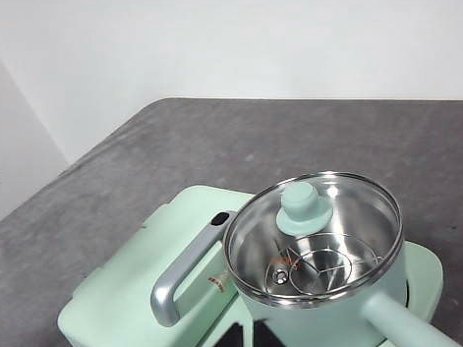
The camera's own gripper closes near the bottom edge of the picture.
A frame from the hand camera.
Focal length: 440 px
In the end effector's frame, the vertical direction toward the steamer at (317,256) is down.
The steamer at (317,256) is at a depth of 39 cm.
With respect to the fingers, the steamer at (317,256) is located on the right.
